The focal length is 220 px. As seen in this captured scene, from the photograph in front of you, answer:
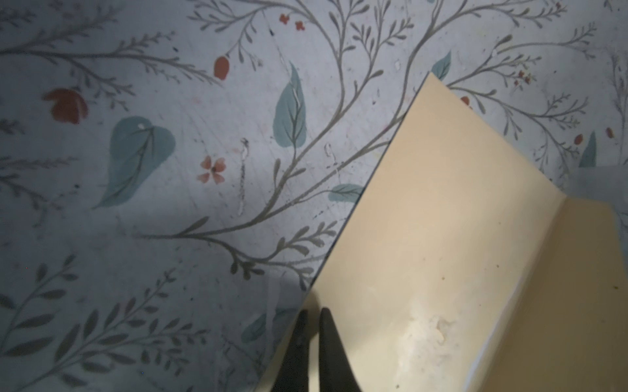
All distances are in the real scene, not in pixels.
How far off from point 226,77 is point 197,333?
9.6cm

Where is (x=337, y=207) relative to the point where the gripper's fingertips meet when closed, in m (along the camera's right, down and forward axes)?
(0.011, -0.046, 0.007)

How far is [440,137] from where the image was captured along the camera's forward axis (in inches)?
4.42

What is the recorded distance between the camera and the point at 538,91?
0.130 m

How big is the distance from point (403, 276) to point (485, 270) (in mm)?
51

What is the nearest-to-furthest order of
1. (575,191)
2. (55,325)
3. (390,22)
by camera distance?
1. (55,325)
2. (390,22)
3. (575,191)

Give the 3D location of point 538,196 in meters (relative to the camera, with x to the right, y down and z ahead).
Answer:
(0.133, 0.000, 0.130)

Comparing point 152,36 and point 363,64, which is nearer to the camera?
point 152,36

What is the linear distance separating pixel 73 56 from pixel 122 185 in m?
0.043

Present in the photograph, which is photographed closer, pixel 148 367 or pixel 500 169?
pixel 148 367

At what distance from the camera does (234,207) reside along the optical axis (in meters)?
0.090

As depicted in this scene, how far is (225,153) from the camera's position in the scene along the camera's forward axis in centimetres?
8.8

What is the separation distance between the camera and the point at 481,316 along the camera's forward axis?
0.390ft

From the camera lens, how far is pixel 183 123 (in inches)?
3.31

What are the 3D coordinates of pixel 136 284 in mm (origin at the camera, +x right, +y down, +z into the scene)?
(-66, 31, 82)

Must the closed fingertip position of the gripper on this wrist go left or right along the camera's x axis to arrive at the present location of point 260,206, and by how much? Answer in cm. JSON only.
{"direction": "left", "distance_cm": 2.2}

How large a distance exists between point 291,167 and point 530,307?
0.479 ft

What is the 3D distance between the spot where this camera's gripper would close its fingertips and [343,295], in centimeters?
1.8

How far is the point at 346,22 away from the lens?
0.325 ft

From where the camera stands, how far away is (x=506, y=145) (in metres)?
0.124

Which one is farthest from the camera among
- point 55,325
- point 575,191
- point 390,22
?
point 575,191

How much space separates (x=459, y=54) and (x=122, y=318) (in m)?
0.187

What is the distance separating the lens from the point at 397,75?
4.19 inches

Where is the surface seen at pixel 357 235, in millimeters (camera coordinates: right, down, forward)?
(20, 17, 102)

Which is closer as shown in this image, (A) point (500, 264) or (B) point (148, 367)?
(B) point (148, 367)

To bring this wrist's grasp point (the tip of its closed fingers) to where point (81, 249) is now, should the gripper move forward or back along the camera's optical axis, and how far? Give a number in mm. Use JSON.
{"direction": "back", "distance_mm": 17}

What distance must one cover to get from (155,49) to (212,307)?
3.72 inches
